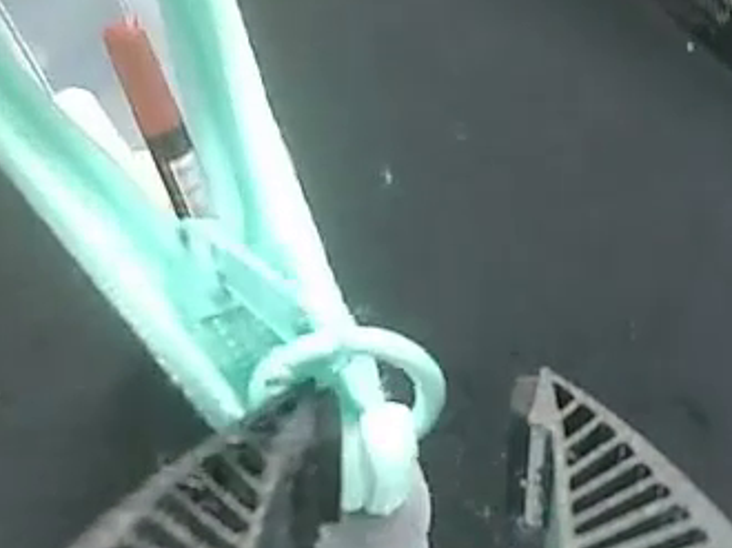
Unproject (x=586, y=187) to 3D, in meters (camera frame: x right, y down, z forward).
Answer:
(0.091, -0.036, 0.411)

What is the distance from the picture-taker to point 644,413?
1.183ft

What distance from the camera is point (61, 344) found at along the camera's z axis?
317mm

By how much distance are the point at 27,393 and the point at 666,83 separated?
0.308 meters

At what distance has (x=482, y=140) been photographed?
41.1 centimetres

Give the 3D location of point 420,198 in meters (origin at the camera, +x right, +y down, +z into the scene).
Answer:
(0.021, -0.029, 0.386)

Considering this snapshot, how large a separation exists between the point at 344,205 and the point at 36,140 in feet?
0.721

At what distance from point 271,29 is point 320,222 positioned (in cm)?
9.6

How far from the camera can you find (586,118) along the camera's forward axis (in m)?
0.432

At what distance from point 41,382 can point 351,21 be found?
20.4 cm

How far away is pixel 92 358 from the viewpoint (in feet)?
1.042

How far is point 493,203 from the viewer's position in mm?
394

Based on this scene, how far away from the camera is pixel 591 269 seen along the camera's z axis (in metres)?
0.389

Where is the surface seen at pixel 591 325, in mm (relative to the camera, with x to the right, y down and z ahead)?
(85, 19, 376)

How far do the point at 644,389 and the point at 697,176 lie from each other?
0.115 metres

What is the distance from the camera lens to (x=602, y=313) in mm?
379

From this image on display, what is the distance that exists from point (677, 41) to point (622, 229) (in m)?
0.126

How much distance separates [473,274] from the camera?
374 millimetres
